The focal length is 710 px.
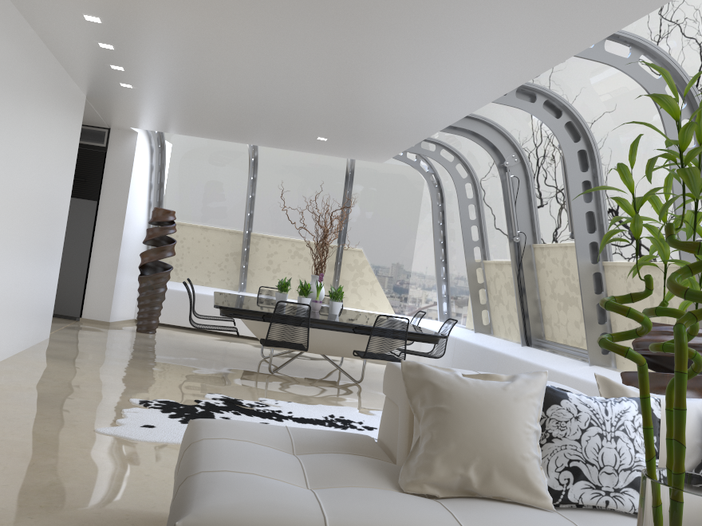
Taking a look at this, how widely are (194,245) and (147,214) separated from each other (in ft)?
2.93

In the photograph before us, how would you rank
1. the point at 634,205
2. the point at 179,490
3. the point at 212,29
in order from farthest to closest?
the point at 212,29, the point at 179,490, the point at 634,205

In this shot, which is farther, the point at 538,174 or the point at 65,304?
the point at 65,304

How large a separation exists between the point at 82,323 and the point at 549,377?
673 cm

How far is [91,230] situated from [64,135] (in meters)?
3.09

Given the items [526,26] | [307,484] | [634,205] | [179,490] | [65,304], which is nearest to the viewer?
[634,205]

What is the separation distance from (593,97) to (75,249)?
7.70 metres

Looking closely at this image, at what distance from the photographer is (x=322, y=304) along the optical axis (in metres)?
10.6

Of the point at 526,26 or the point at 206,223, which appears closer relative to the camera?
the point at 526,26

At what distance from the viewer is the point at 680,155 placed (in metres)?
1.23

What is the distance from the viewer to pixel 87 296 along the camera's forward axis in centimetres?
1057

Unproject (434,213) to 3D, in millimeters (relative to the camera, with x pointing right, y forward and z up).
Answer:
(1317, 11145, 786)

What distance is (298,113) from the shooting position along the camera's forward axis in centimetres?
768

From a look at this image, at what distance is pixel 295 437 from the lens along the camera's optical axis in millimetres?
3174

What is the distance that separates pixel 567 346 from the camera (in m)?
7.54

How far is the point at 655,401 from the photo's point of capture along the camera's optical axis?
9.65 feet

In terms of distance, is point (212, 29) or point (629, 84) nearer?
point (212, 29)

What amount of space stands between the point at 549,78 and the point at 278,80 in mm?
2425

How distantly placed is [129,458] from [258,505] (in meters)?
2.20

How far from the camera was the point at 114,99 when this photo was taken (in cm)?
843

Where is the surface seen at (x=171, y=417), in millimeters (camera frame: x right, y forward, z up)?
(-1322, 5244, -1141)

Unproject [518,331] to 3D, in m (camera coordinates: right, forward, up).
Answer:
(2.13, 8.92, -0.87)

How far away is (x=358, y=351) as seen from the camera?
24.5 feet
